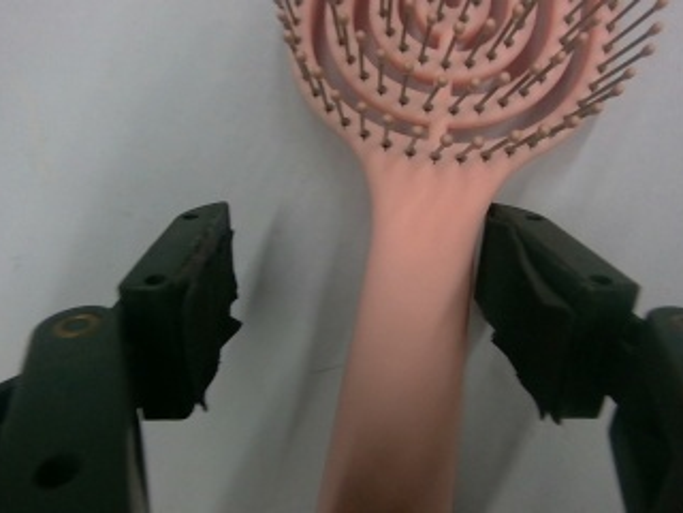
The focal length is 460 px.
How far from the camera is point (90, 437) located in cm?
5.0

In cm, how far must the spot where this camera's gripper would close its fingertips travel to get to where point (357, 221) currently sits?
0.7

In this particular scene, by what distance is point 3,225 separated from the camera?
0.396ft

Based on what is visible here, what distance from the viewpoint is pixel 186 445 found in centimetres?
11.8

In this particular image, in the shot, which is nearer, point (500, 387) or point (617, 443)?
point (617, 443)

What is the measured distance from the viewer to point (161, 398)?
0.245ft

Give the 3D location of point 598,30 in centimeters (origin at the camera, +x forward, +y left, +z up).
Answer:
(9.0, -4.9, 4.3)

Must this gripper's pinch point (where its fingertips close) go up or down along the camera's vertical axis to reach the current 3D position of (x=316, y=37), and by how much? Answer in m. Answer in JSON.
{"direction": "up", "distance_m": 0.039}

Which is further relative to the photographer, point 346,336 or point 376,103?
point 346,336

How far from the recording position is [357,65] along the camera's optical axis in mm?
94

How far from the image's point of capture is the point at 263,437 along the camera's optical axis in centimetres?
11.6

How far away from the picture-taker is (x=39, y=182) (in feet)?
0.393

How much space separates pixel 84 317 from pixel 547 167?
0.332 feet

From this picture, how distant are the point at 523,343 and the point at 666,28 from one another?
3.29 inches

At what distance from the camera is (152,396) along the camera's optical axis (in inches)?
2.94

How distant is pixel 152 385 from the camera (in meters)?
0.074

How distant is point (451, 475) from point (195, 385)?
5.0cm

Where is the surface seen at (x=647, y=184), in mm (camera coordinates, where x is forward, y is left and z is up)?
(108, -70, 16)

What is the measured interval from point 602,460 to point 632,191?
63mm

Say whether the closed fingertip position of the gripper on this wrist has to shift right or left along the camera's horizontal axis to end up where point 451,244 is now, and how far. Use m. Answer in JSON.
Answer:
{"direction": "right", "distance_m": 0.019}

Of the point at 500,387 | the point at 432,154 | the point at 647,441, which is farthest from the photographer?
the point at 500,387

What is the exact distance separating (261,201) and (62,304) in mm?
60

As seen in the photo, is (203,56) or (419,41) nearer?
(419,41)

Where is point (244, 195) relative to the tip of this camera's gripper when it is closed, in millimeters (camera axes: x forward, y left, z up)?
(8, 26, 11)

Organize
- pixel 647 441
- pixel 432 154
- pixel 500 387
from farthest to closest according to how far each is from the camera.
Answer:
1. pixel 500 387
2. pixel 432 154
3. pixel 647 441

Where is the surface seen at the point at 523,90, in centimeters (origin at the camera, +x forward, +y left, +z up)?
(9.1, -3.5, 3.2)
